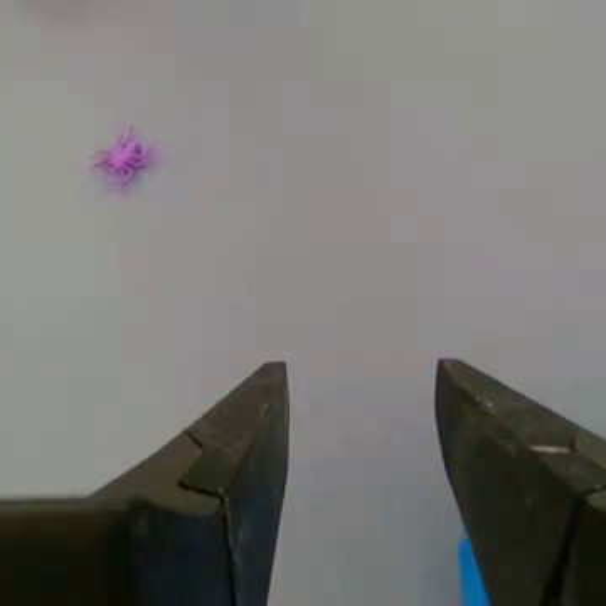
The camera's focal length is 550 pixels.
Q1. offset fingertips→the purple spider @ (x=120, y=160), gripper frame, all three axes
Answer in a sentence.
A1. The fingertips need to go 100 mm to the left, 26 mm up and 176 mm forward.

